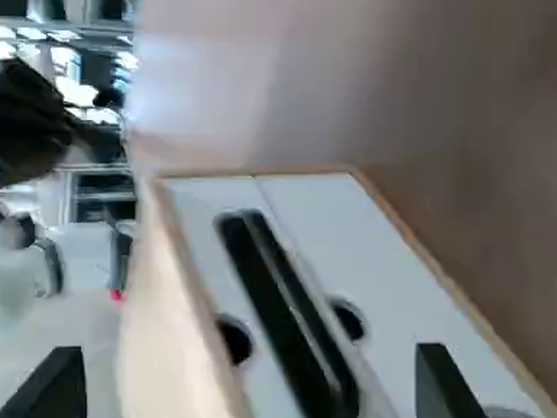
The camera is 314 mm above the table.
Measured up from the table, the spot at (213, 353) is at 205 mm.
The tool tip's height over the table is 252 mm.
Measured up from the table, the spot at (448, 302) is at 21 mm.
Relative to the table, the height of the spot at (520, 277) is 0 mm.
